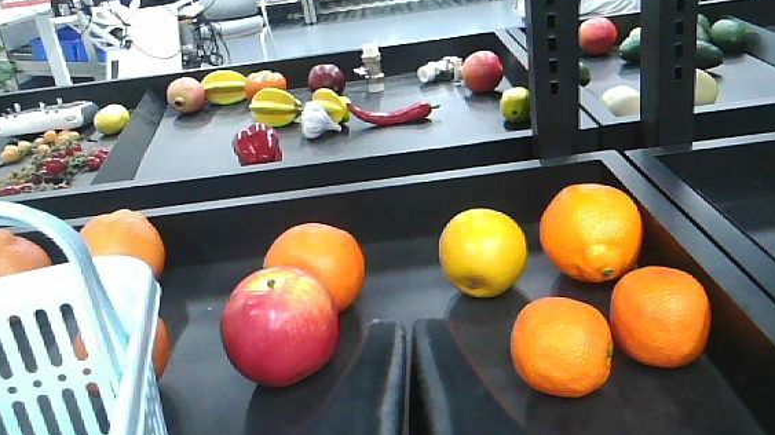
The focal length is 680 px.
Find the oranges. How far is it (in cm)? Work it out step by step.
Position in the image: (562, 346)
Edge pixels: (511, 347), (613, 347)
Size in the image = 613 − 511 = 102 px
True size ≈ 7.2 cm
Depth = focal length × true size ÷ size in the image = 680 × 7.2 ÷ 102 = 48.0 cm
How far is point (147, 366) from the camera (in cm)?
37.8
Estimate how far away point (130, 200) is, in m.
0.890
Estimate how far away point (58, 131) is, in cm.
140.4
